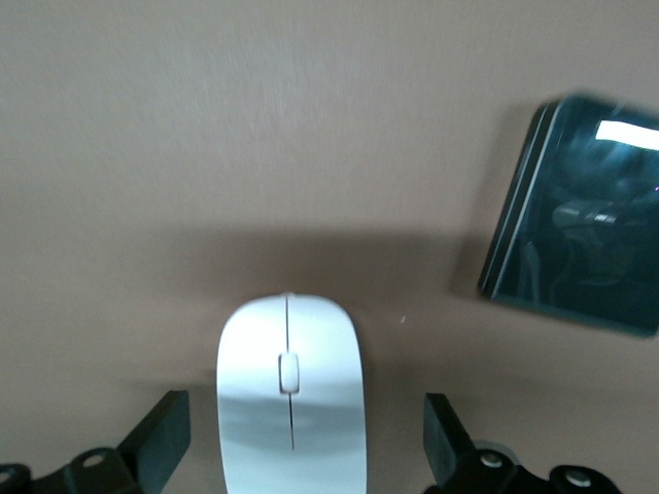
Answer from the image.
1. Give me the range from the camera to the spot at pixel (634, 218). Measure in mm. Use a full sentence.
The camera sees the spot at pixel (634, 218) at a depth of 153 mm.
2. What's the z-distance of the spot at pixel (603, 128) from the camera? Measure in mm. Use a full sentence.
The spot at pixel (603, 128) has a depth from the camera of 146 mm.
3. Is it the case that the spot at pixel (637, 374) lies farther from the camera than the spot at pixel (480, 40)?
yes
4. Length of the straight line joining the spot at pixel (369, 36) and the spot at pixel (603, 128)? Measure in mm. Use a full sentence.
The actual distance between the spot at pixel (369, 36) and the spot at pixel (603, 128) is close to 94 mm.
